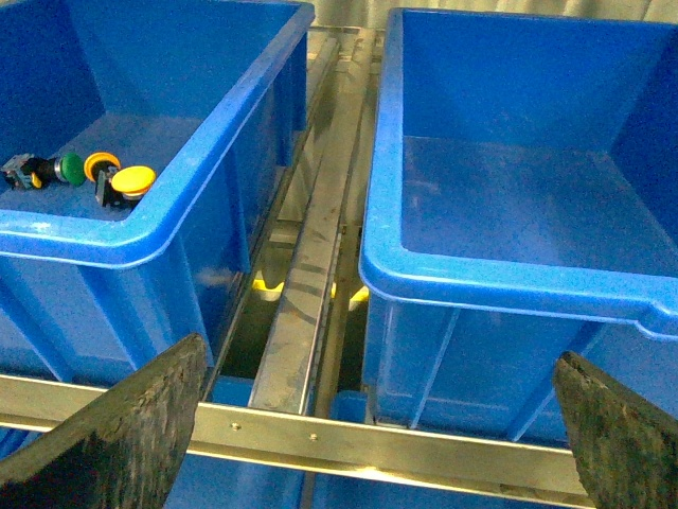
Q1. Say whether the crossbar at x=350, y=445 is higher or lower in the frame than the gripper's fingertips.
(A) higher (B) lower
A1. B

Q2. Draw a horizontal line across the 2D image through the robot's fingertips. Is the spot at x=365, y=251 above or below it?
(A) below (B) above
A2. B

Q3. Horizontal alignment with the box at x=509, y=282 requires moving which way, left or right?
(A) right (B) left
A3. A

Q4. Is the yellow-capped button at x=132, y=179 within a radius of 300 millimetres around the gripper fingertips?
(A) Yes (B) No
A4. B

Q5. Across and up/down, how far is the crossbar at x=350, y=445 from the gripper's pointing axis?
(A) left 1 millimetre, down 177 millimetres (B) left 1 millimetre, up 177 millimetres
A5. A

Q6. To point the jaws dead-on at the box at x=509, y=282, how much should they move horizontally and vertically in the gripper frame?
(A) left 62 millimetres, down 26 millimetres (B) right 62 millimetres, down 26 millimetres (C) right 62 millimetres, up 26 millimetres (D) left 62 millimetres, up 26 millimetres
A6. B

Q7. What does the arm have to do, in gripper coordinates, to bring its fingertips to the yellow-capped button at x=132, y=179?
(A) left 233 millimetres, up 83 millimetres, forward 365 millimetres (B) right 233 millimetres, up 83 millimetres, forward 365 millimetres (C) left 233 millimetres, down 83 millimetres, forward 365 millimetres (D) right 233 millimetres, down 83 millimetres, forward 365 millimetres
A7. C

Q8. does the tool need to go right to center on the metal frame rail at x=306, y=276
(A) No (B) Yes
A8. A

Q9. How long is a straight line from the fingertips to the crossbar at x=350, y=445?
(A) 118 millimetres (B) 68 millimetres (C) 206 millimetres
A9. C

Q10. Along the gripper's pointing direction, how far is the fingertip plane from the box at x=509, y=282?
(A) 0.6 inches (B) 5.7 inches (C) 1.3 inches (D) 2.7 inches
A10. D

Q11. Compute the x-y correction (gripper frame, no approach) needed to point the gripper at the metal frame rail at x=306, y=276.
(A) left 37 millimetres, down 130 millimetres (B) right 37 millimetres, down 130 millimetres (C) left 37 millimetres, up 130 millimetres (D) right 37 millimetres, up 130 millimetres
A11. A

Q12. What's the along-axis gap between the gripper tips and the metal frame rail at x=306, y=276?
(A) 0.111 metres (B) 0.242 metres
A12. B

